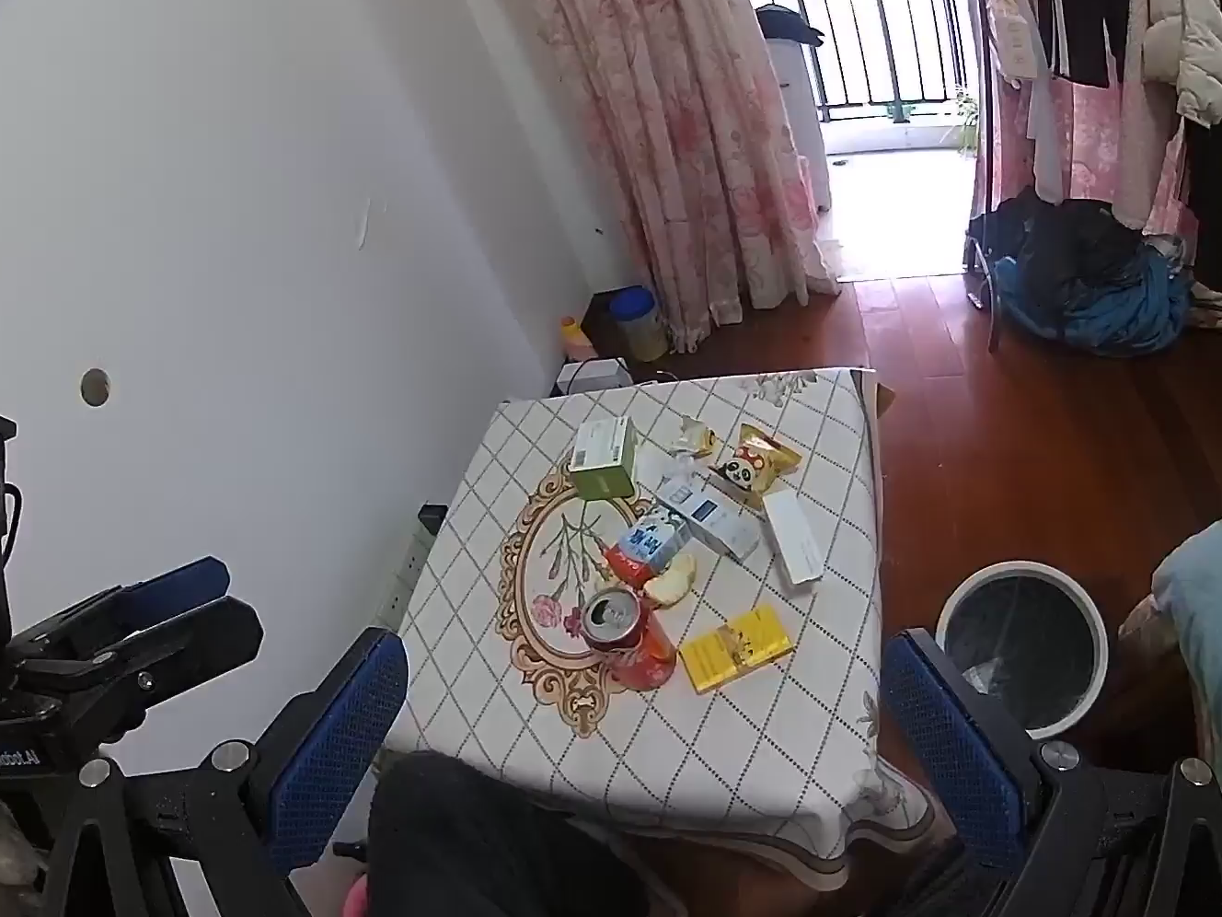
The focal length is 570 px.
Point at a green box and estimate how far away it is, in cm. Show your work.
Location: (605, 454)
Edge pixels: (603, 419), (603, 500)
Apparent size = 500 - 419 = 81 px
Real size: about 10.1 cm
Depth = focal length * real size / apparent size = 570 * 10.1 / 81 = 71.1 cm
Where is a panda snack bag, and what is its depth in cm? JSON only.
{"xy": [756, 464], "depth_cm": 61.7}
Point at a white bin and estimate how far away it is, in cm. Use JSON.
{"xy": [1023, 648], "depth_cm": 68.8}
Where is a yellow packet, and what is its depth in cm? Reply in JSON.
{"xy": [736, 645], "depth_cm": 51.4}
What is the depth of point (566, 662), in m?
0.566
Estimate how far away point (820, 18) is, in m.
1.977
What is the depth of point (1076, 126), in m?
0.959
